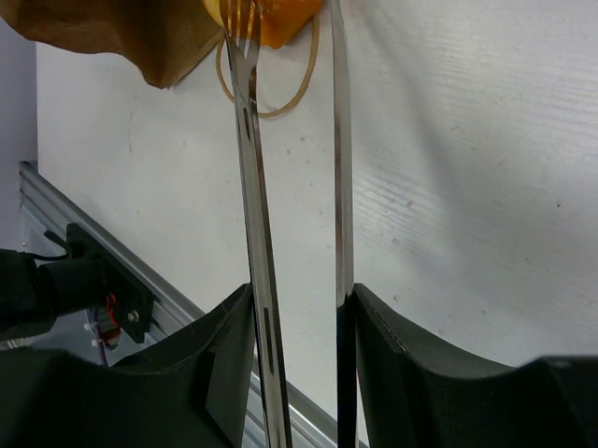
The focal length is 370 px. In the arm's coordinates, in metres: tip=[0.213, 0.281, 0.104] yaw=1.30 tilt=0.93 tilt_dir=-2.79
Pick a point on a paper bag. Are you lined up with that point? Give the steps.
Paper bag: at (164, 36)
Where the gripper would land if it went straight down: (400, 239)
Error right in the picture ≈ -0.219 m
Error up in the picture ≈ 0.157 m
Picture right, in the arm's axes = (cos(yaw), sin(yaw)) = (cos(1.30), sin(1.30)) = (0.267, 0.964)
Picture up, in the arm's axes = (-sin(yaw), cos(yaw)) = (-0.964, 0.267)
Move = error right × picture right + error up × picture up = -0.219 × (0.267, 0.964) + 0.157 × (-0.964, 0.267) = (-0.210, -0.169) m
Goal = tip + move = (0.213, 0.281) + (-0.210, -0.169) = (0.003, 0.112) m
Distance to move = √((-0.210)² + (-0.169)²) = 0.270 m
Lined up (within 0.02 m)? 0.270 ≥ 0.02, so no
